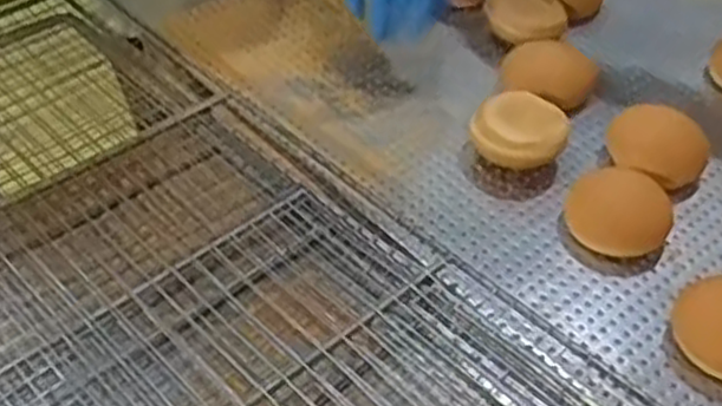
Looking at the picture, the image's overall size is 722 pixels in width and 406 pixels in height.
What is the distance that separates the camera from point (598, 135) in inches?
35.25

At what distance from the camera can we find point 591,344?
706mm

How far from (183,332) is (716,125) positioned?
0.665 meters

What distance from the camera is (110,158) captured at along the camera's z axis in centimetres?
83.3

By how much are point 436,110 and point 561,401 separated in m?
0.390

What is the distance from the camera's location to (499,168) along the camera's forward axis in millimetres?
855

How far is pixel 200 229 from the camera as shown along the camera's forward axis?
777 millimetres

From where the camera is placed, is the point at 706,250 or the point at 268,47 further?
the point at 268,47

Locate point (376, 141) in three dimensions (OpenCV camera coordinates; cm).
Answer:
(1.6, -6.3, 89.5)

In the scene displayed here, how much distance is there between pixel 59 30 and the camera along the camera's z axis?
97.9cm

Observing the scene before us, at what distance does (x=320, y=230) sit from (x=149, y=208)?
6.32 inches

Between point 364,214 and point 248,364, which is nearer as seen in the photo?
point 248,364

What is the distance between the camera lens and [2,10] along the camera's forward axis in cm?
99.6

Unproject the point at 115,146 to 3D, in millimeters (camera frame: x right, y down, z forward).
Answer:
(-236, -53, 844)

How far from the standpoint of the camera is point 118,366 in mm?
665

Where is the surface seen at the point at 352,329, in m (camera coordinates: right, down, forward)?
(-0.006, 0.102, 0.687)

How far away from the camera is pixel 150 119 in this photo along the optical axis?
34.59 inches

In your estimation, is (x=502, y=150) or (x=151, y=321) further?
(x=502, y=150)

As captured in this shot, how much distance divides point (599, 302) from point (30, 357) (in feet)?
1.541

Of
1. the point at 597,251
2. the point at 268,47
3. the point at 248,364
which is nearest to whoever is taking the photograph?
the point at 248,364

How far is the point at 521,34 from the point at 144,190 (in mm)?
451

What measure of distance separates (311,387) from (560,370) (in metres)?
0.198

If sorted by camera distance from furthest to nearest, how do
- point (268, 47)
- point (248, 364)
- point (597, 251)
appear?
point (268, 47), point (597, 251), point (248, 364)
